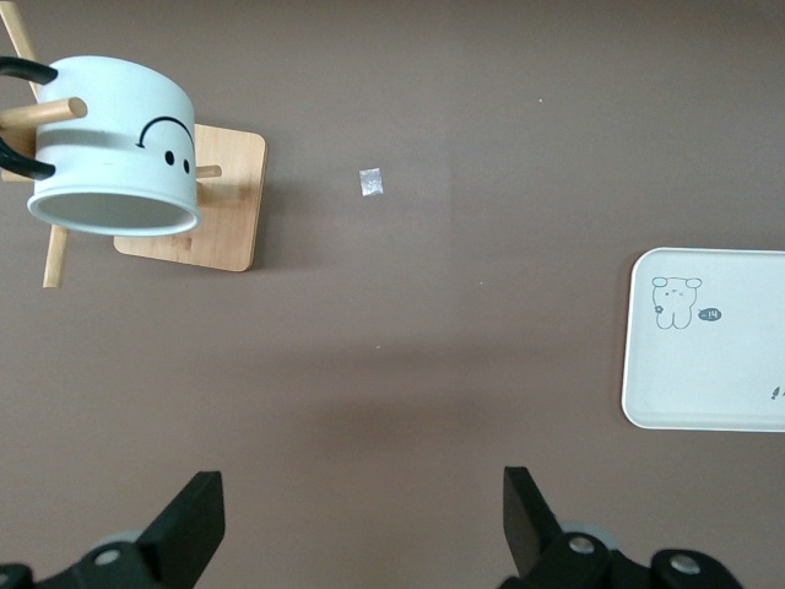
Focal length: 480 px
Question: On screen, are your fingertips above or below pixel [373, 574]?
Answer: Above

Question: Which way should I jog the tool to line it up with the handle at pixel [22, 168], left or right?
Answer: Left

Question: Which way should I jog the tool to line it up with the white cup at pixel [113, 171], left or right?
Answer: Left

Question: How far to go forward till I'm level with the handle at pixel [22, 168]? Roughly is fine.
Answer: 10 centimetres

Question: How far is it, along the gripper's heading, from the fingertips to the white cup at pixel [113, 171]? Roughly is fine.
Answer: 12 centimetres

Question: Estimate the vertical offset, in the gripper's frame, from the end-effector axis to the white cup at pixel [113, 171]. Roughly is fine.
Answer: Up 13 centimetres

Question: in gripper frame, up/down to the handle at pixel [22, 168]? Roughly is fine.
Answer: Up 12 centimetres

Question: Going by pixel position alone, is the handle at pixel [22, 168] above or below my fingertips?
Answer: Above

